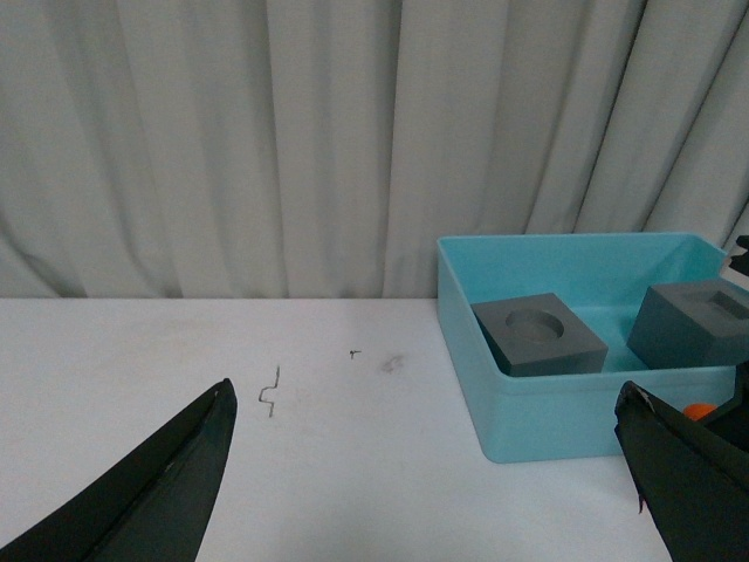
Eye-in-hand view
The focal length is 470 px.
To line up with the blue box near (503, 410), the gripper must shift right.
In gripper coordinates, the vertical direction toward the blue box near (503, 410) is down.
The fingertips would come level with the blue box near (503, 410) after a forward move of 7.1 in.
